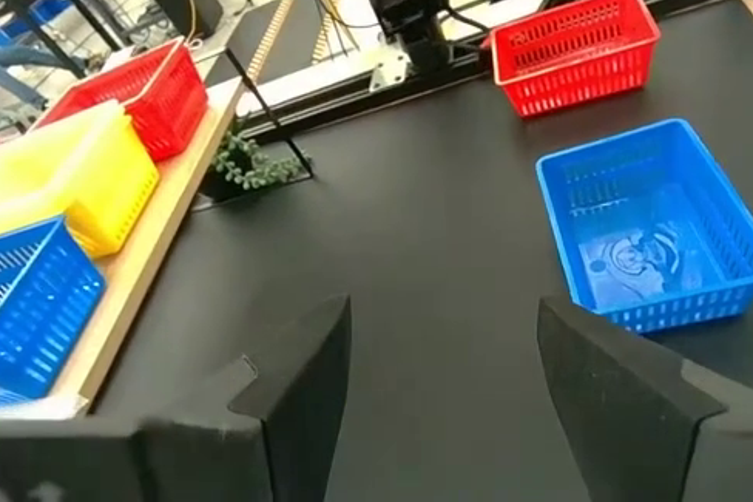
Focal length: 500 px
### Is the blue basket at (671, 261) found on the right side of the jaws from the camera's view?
yes

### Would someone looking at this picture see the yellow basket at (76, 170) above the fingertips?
yes

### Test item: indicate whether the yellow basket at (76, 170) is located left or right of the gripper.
left

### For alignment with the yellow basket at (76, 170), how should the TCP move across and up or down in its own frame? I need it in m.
left 0.241m / down 0.026m

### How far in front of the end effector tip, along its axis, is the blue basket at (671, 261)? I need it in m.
0.238m

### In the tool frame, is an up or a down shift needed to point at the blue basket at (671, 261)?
down

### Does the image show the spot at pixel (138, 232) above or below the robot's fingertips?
above

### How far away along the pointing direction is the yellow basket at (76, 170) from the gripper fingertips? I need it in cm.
24.7cm

